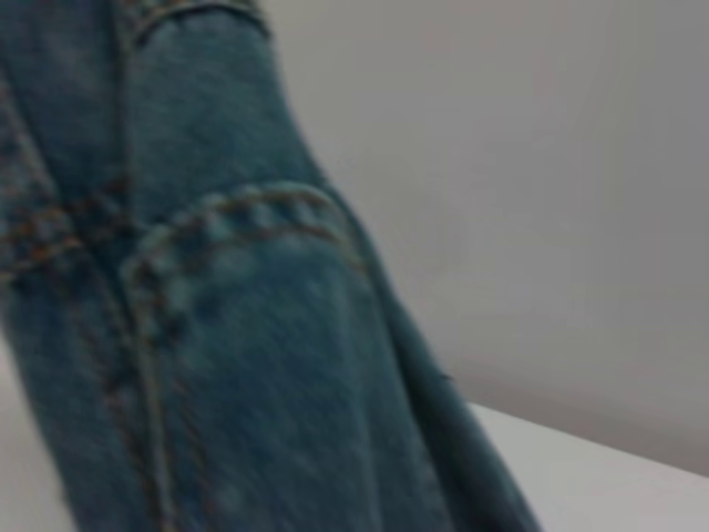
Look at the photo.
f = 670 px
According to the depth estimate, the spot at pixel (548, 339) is 37.9cm from the camera.
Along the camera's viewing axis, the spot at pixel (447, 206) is 39.1cm out.
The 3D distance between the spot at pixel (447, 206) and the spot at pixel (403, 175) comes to 3.3cm.
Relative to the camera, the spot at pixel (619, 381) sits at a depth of 36.0cm.
